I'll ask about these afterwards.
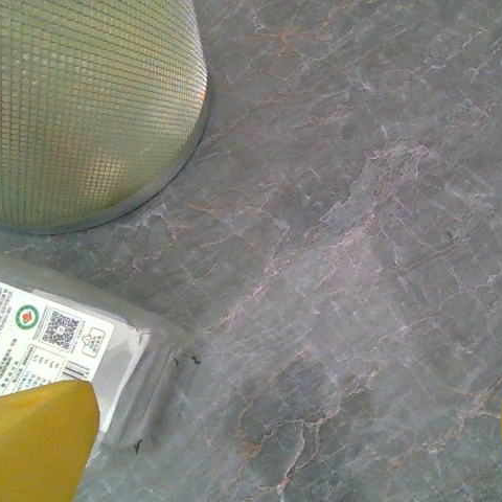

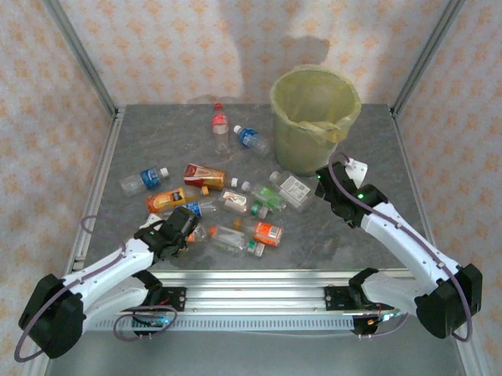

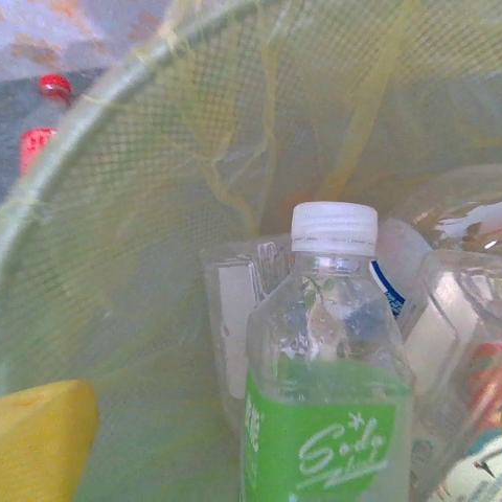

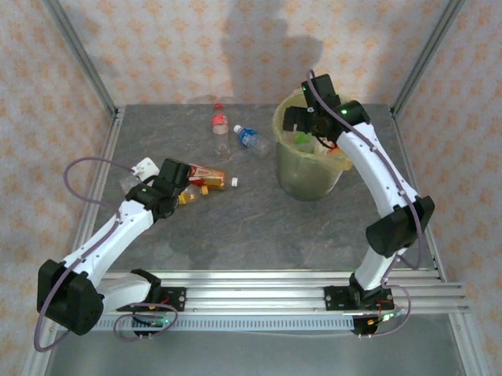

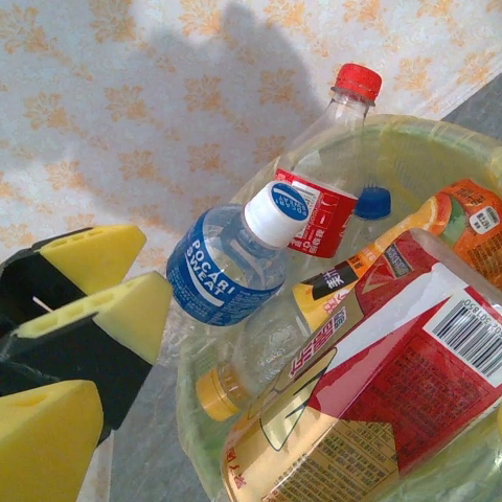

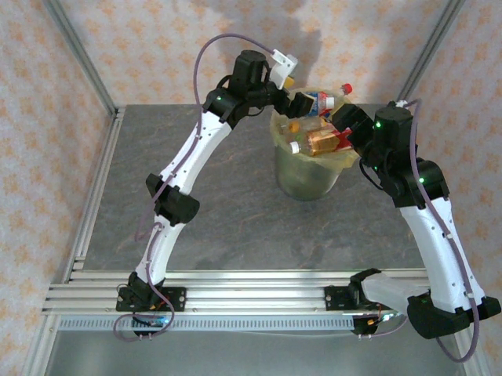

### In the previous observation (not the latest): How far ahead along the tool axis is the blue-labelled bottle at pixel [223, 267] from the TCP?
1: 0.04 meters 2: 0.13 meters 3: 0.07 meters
2

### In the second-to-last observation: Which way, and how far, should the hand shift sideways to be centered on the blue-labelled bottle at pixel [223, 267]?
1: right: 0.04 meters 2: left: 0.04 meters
2

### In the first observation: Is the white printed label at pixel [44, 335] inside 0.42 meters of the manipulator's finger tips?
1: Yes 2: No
1

